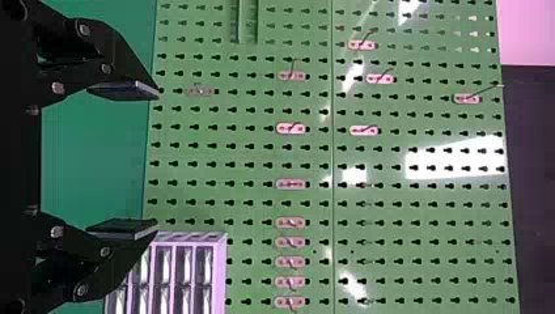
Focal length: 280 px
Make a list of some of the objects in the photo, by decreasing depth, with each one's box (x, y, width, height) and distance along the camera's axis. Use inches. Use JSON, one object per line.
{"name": "pink pegboard hook", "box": [347, 39, 30, 12], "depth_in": 31.7}
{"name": "pink pegboard hook", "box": [453, 94, 29, 11], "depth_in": 31.4}
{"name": "pink pegboard hook", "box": [367, 73, 28, 11], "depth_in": 31.2}
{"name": "pink pegboard hook", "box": [278, 71, 30, 10], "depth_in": 31.0}
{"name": "pink pegboard hook", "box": [349, 126, 31, 10], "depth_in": 30.5}
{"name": "pink pegboard hook", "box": [276, 122, 30, 13], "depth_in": 30.2}
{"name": "green metal pegboard", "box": [144, 0, 374, 314], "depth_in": 30.0}
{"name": "pink pegboard hook", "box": [276, 179, 32, 11], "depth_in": 29.5}
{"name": "pink pegboard hook", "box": [275, 217, 31, 12], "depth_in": 29.0}
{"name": "pink pegboard hook", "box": [275, 237, 31, 12], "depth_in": 28.8}
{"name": "pink pegboard hook", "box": [275, 256, 31, 14], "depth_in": 28.6}
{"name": "pink pegboard hook", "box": [275, 276, 30, 16], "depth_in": 28.4}
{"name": "purple plastic storage rack", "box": [105, 232, 121, 82], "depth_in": 22.4}

